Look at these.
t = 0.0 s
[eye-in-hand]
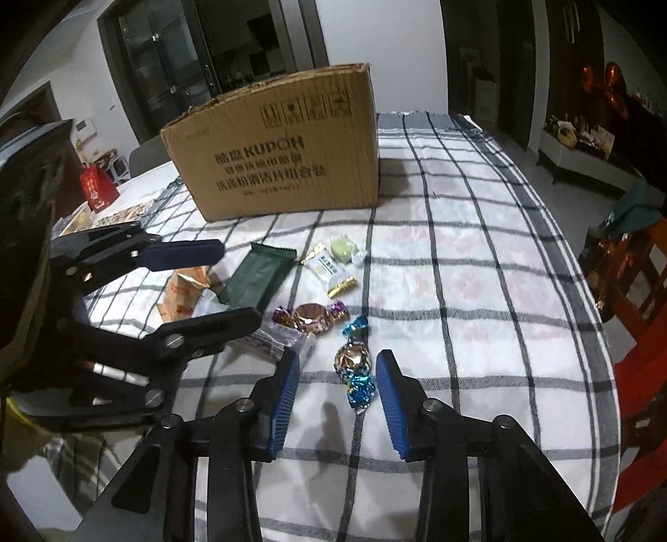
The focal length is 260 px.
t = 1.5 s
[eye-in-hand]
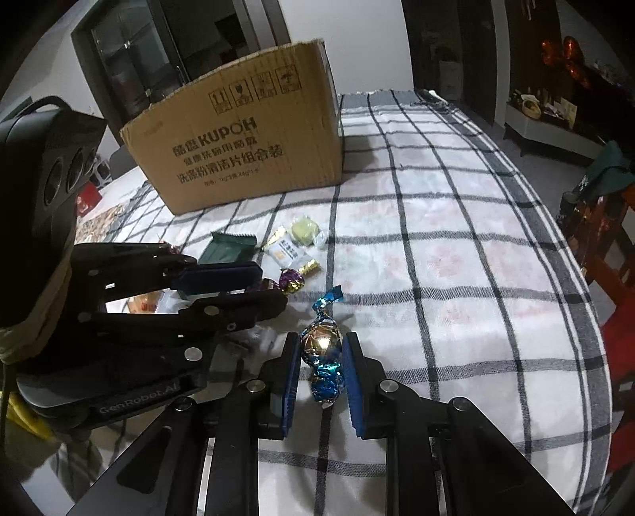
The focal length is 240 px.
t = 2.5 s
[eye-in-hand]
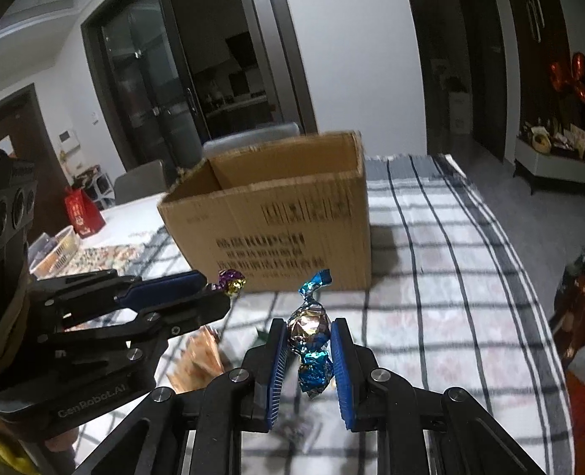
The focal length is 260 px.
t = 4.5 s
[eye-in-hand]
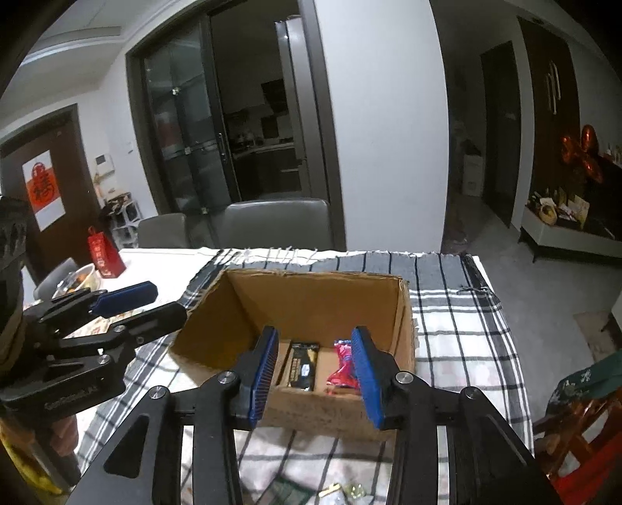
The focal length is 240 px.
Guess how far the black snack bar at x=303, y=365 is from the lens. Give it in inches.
12.8
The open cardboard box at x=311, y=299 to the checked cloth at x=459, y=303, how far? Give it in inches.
11.6
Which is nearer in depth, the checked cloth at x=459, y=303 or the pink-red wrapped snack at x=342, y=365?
pink-red wrapped snack
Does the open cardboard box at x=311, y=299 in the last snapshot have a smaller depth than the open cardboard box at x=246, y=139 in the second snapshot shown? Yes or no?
No.
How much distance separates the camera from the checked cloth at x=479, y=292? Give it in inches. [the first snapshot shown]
7.2
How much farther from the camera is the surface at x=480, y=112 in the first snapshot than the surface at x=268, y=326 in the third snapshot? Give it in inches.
78.8
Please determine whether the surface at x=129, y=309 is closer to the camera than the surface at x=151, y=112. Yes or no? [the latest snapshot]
Yes.
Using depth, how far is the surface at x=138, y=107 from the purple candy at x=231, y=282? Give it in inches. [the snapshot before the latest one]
80.6
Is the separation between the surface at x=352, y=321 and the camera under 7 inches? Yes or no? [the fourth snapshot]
No.
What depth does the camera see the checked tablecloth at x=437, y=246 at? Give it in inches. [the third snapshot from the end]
6.7
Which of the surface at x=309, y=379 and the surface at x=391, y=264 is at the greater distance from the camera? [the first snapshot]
surface at x=391, y=264
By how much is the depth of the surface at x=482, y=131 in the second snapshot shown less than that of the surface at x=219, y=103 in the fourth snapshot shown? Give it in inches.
35.9
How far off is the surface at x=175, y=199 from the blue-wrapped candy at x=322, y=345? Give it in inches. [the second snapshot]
10.6
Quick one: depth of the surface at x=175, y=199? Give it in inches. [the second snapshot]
10.3
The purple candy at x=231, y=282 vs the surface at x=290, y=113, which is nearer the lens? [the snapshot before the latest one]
purple candy at x=231, y=282
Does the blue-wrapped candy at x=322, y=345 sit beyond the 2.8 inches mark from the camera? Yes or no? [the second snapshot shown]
Yes.
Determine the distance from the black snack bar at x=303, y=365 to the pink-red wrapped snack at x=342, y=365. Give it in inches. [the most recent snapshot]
2.4
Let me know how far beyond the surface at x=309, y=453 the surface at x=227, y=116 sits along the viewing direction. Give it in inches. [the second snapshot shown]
2.6
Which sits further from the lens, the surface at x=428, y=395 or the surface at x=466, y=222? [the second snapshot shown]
surface at x=466, y=222
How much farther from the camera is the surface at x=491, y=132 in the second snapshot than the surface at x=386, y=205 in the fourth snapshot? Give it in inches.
15.3
